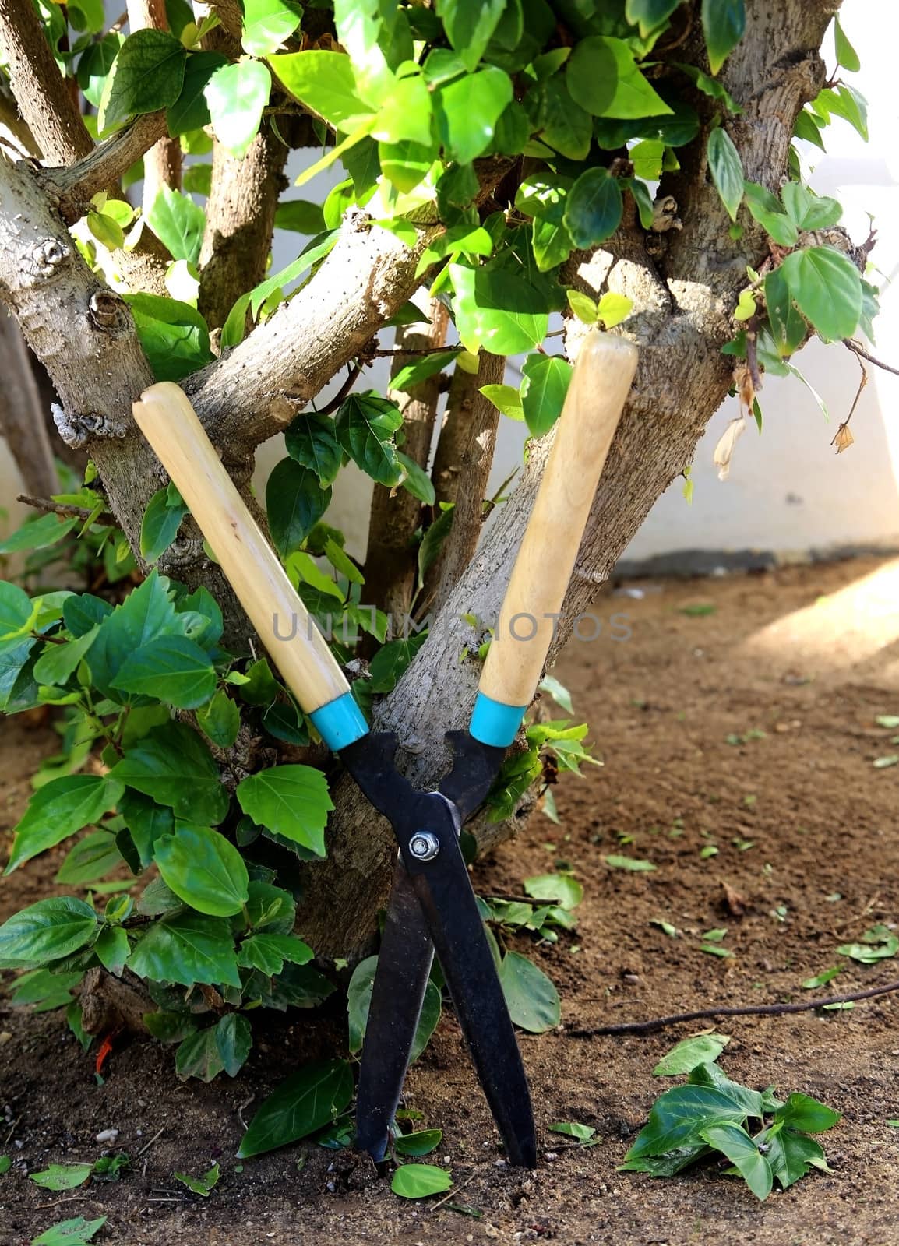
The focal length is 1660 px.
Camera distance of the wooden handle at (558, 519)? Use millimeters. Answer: ~948 millimeters
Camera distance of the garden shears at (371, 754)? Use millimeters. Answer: ~1012 millimeters
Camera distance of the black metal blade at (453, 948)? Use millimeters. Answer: ~991 millimeters
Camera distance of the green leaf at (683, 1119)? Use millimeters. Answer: ~1022 millimeters
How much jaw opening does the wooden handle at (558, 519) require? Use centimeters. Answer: ~2.9 centimeters
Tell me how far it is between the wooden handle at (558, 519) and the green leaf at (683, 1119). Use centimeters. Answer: ~38.1 centimeters
